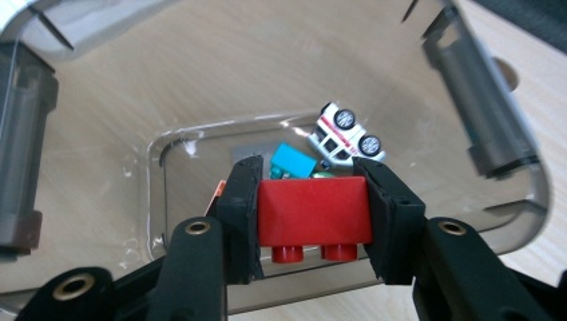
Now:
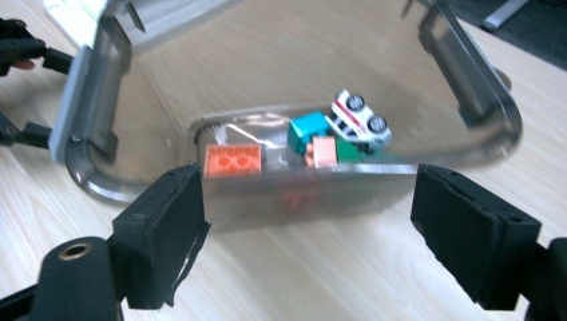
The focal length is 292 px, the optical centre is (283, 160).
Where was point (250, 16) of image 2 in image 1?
out of view
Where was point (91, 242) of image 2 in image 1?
on the gripper
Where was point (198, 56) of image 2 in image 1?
[161, 52]
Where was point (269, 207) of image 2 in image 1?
hidden
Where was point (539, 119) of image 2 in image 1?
[546, 122]
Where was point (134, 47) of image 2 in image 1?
[60, 73]
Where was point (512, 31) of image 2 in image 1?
out of view
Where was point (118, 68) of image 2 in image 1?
[35, 110]
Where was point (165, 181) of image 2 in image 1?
on the gripper
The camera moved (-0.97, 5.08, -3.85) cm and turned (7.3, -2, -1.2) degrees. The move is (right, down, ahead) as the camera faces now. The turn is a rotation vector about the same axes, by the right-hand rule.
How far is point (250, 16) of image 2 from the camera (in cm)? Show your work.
Same point in image 1: out of view, so can't triangulate
Depth ≈ 37.2 cm
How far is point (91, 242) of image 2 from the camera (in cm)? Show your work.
Same point in image 1: it moves with the camera, so can't triangulate
Depth ≈ 6.2 cm
